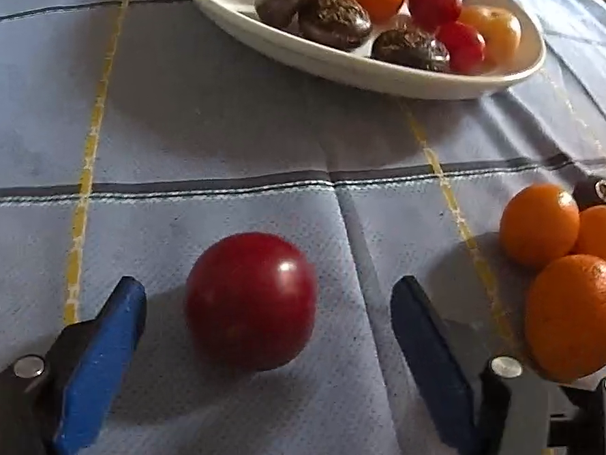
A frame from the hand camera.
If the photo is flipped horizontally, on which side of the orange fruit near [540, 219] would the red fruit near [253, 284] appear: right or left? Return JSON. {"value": "right"}
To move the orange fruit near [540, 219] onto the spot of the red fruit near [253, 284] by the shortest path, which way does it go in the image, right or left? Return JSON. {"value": "left"}
